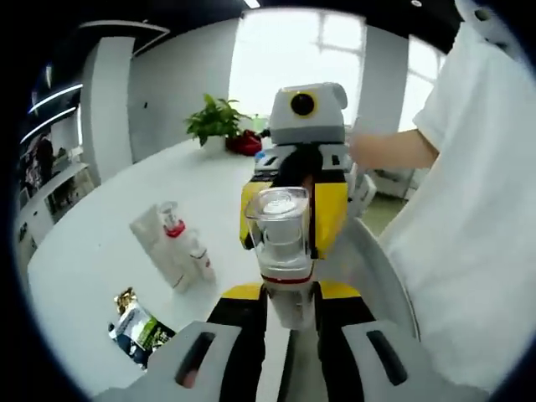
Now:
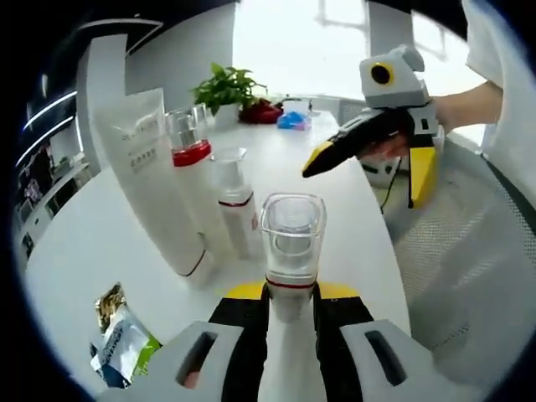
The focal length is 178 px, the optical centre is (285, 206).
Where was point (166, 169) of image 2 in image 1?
[164, 241]
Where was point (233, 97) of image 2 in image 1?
[220, 129]
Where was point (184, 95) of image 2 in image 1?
[182, 107]
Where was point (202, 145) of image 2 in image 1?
[180, 225]
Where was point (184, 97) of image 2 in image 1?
[182, 109]
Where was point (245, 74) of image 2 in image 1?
[233, 106]
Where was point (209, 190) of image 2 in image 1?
[185, 247]
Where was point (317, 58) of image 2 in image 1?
[310, 81]
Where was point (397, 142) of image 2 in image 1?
hidden
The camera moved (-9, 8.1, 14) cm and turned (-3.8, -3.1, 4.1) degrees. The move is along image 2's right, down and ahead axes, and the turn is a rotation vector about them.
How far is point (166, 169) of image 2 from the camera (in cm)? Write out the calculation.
Match in image 1: (164, 241)
Lens distortion: too large to triangulate
Depth ≈ 10.6 cm
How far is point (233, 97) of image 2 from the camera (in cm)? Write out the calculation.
Match in image 1: (220, 129)
Lens distortion: too large to triangulate
Depth ≈ 69.6 cm
